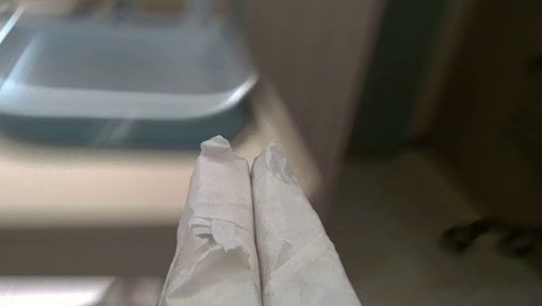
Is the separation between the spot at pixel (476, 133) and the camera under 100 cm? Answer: no
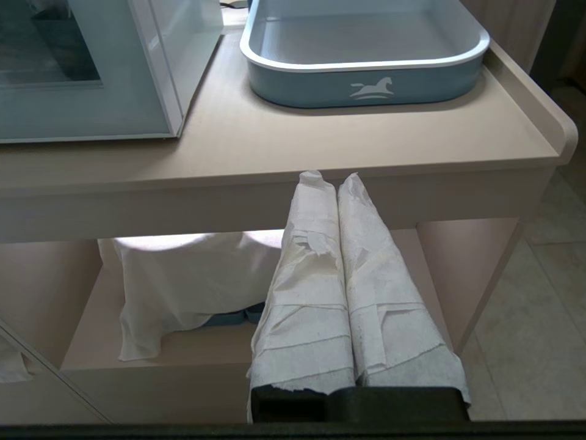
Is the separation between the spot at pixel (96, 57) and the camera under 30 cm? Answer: no
